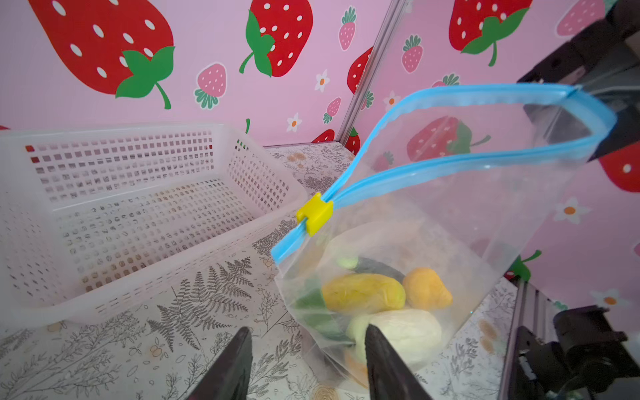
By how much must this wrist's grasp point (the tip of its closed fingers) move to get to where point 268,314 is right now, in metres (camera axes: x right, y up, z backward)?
(-0.063, -0.095, -0.239)

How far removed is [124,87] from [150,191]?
0.618 ft

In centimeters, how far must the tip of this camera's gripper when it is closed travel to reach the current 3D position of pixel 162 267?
20.0

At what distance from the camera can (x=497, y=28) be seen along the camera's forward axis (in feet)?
1.842

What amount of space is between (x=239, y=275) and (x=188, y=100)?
38.7 centimetres

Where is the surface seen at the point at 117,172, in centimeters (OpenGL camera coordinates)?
(-31.9, 5.8, -37.0)

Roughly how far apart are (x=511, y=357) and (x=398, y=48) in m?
0.826

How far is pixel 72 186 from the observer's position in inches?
13.10

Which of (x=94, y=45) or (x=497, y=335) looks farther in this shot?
(x=497, y=335)

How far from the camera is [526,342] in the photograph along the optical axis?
1.414 feet

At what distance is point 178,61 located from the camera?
443mm

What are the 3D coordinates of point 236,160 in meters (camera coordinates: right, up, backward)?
(-0.160, 0.100, -0.481)

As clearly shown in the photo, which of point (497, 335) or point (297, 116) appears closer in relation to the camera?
point (497, 335)

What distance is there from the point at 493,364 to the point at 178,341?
528 mm

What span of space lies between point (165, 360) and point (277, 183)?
290mm

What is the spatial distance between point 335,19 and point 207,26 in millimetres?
353

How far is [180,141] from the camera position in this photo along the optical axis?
422mm

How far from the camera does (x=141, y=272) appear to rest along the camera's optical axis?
215 millimetres

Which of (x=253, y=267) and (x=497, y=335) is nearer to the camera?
(x=253, y=267)

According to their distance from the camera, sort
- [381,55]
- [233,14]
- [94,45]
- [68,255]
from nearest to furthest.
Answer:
[68,255], [94,45], [233,14], [381,55]

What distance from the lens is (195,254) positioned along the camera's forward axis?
0.249 metres

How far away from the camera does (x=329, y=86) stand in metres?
0.743

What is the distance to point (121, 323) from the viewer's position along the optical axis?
0.268 meters

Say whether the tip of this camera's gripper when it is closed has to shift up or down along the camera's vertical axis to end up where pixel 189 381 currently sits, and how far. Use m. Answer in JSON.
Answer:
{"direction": "down", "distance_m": 0.130}

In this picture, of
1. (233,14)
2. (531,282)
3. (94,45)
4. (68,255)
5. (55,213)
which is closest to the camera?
(68,255)

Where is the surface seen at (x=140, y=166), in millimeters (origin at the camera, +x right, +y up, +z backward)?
(-298, 71, -391)

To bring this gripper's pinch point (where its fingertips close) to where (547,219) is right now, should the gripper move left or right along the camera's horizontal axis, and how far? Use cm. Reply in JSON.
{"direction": "right", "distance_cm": 61.4}
